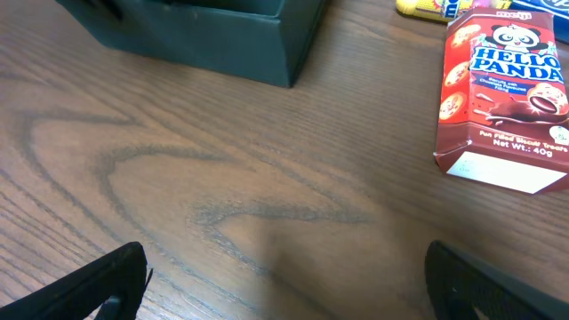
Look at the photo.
### pointing at the red Hello Panda box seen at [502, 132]: required horizontal and vertical move
Round it.
Move 13 cm to the right and 1 cm up.

### Give the along-axis distance from the fingertip plane to the red Hello Panda box. Round it.
Close to 9 cm.

